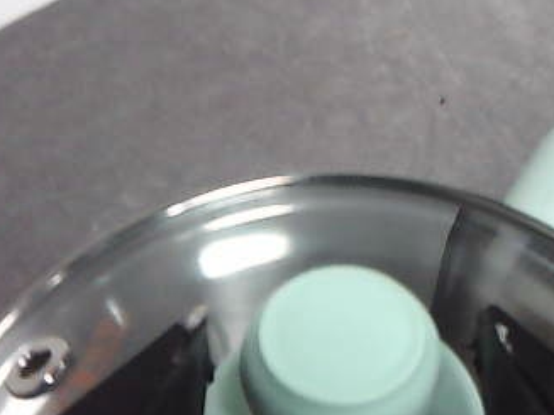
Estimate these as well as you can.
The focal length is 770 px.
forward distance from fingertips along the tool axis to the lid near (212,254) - 7.2cm
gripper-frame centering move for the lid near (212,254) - 3.5cm left, 2.5cm down
